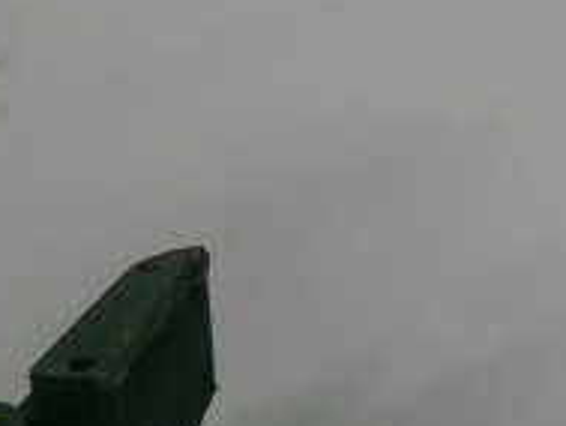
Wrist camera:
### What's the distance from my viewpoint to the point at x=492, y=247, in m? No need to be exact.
0.15 metres

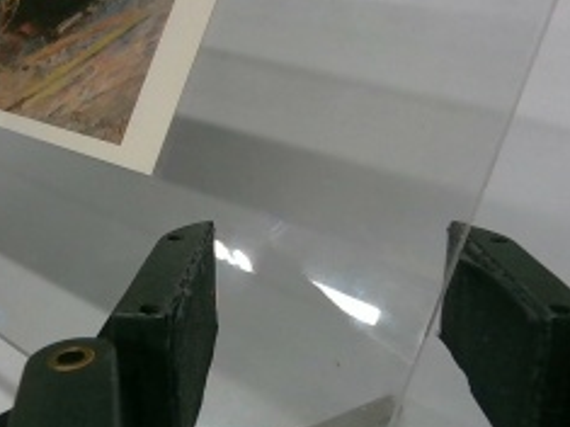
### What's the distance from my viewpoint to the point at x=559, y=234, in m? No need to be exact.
0.19 metres

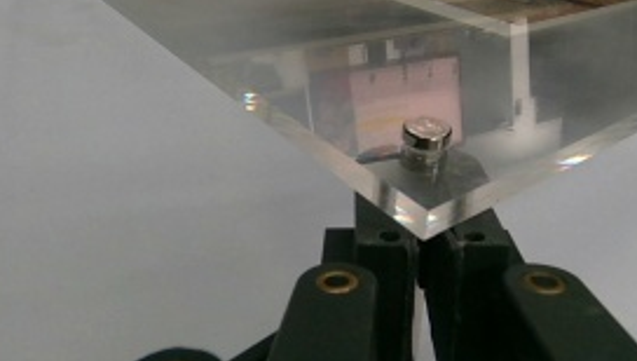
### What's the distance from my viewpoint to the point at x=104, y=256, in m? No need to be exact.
0.14 metres

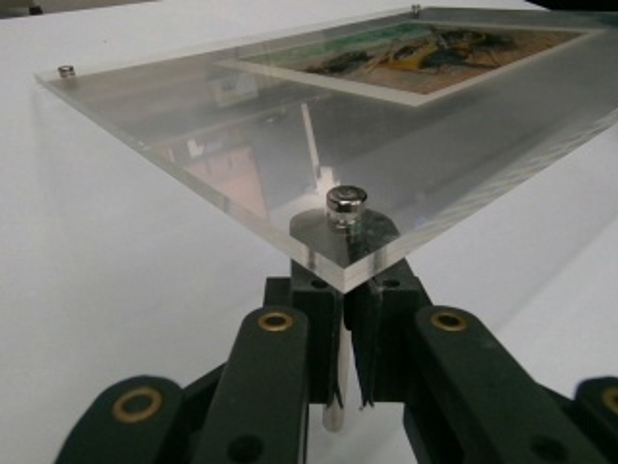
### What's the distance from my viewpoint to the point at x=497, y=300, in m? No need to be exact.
0.16 metres

